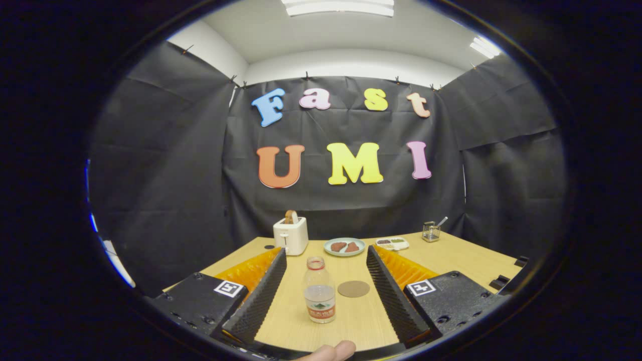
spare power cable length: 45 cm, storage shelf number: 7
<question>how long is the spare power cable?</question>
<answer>The spare power cable is 45 cm long.</answer>
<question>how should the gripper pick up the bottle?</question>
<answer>Close the jaws gently around the middle of the body and keep it upright so it doesn't tip or get crushed.</answer>
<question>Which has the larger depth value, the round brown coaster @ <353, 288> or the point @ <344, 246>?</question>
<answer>The point @ <344, 246>.</answer>
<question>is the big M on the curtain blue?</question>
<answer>No, it's yellow.</answer>
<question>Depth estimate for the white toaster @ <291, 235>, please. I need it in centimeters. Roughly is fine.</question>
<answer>65 centimetres.</answer>
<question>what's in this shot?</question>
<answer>A gripper's two jaws reach around a bottle on a wooden table with a toaster and plate behind it, in front of black curtains with colorful letters spelling Fast UMI.</answer>
